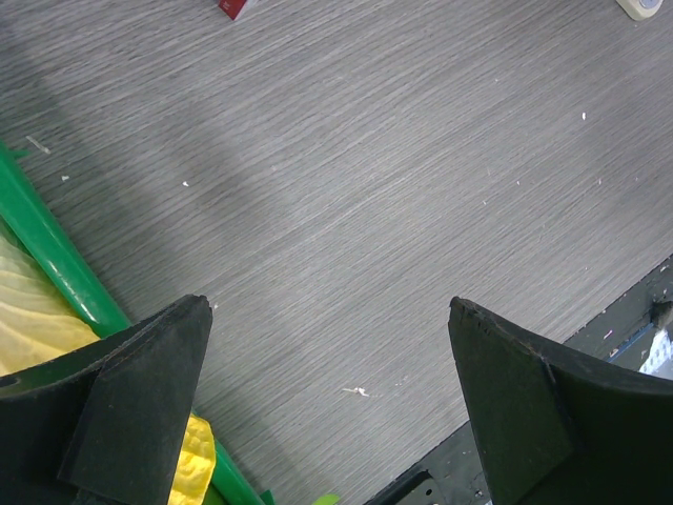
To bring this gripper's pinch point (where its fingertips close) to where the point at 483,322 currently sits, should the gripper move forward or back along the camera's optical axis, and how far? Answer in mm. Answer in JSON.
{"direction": "back", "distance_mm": 32}

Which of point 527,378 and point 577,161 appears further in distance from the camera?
point 577,161

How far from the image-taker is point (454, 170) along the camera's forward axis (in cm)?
29.0

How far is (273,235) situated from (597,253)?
11.96 inches

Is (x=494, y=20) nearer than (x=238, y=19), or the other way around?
(x=238, y=19)

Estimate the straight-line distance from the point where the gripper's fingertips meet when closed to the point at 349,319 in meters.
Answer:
0.139

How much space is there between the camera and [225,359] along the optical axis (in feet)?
0.840

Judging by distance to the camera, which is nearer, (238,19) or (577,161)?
(238,19)

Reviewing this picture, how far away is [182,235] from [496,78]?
0.765 feet

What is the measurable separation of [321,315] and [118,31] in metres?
0.192

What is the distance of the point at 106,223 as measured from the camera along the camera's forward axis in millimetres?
212

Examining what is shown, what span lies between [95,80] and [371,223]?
0.171 meters

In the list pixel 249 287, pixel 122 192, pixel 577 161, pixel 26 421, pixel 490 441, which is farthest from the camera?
pixel 577 161

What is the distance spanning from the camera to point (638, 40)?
0.330 metres

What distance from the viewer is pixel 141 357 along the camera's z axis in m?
0.096

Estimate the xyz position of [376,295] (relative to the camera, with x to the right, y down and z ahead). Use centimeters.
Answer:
(2.8, 2.8, 29.0)

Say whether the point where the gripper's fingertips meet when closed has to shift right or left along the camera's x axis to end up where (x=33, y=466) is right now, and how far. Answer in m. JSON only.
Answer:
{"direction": "left", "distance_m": 0.043}

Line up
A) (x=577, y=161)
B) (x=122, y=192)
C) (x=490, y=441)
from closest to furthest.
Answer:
(x=490, y=441)
(x=122, y=192)
(x=577, y=161)

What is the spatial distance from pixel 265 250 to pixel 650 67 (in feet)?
1.164

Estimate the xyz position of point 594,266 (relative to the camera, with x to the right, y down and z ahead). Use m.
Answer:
(0.237, 0.011, 0.378)

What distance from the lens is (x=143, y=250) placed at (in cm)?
22.2

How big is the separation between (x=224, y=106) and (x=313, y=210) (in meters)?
0.078

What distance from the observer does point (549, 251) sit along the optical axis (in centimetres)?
34.9

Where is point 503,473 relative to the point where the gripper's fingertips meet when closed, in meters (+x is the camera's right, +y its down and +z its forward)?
(0.045, 0.037, -0.046)

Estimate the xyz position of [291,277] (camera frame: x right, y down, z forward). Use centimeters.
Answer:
(-2.9, 1.4, 26.1)

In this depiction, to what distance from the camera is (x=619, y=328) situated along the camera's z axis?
41.8cm

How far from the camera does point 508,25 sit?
27.8cm
